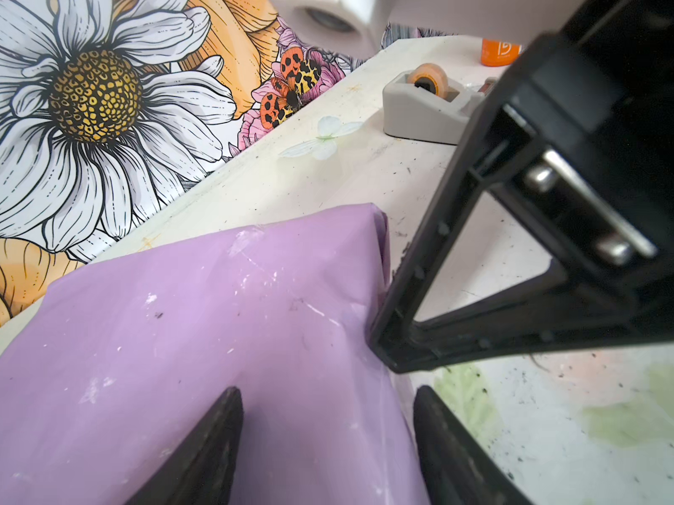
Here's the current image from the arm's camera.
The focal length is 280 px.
i need the depth for the spot at pixel (226, 237)
Tell me briefly.
It's about 15.4 centimetres away.

Give me the depth of the spot at pixel (221, 421). Tell me briefly.
Maybe 8.0 centimetres.

i need the depth for the spot at pixel (174, 160)
Tell me briefly.
Around 39.9 centimetres.

Is the spot at pixel (480, 351) more remote from the camera than the spot at pixel (282, 308)?
no

